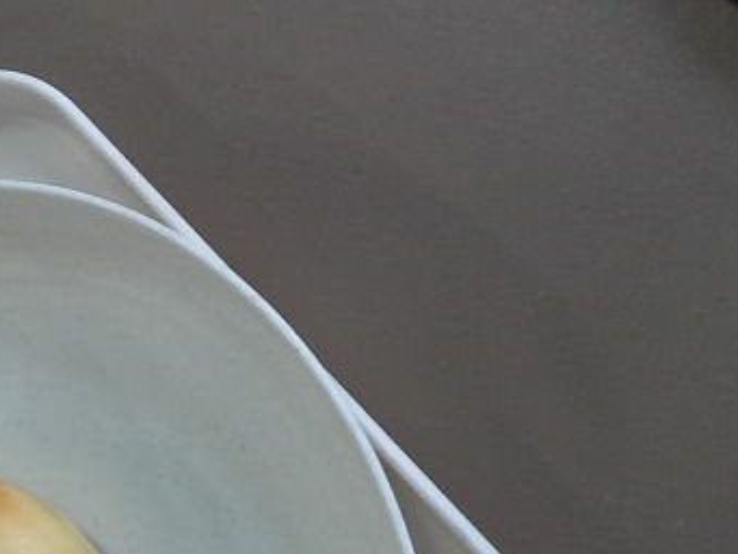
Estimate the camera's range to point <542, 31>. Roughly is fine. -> 21 cm
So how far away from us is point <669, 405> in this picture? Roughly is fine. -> 20 cm
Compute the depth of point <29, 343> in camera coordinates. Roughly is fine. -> 22 cm
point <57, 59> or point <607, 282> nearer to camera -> Point <607, 282>
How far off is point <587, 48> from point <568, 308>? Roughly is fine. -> 5 cm
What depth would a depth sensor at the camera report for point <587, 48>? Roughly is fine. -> 21 cm
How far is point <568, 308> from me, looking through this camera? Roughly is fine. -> 21 cm
